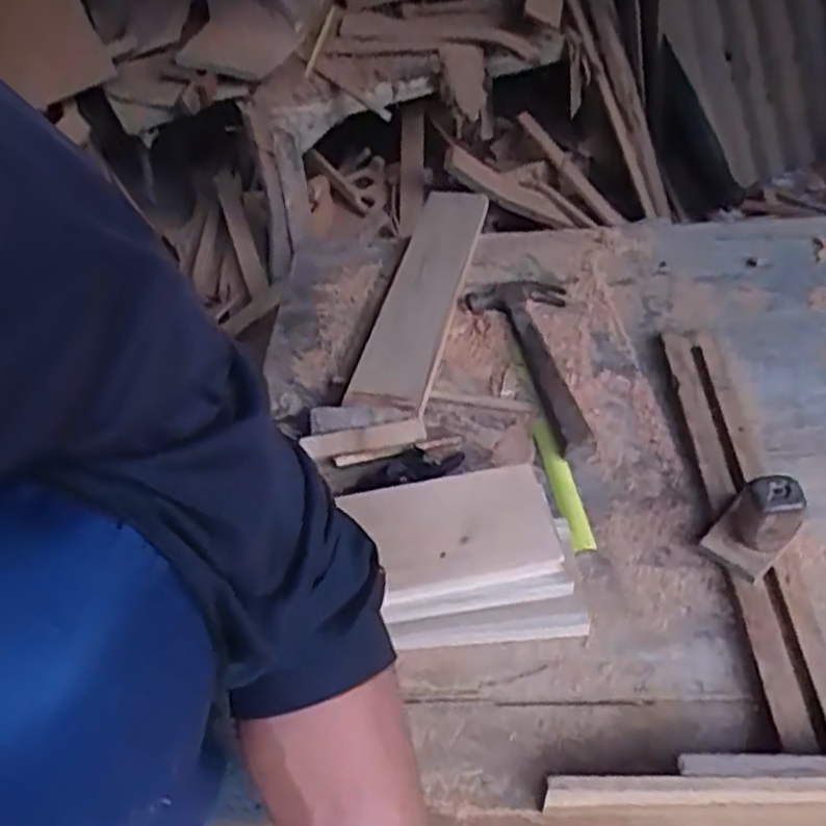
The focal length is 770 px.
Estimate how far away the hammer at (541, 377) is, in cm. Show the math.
Opposite edges: (484, 285), (587, 442)
Actual size parallel to the image plane ~ 19.5 cm
Size in the image = sqrt((587 - 484)**2 + (442 - 285)**2) = 188 px
Depth = focal length * actual size / size in the image = 770 * 19.5 / 188 = 79.9 cm
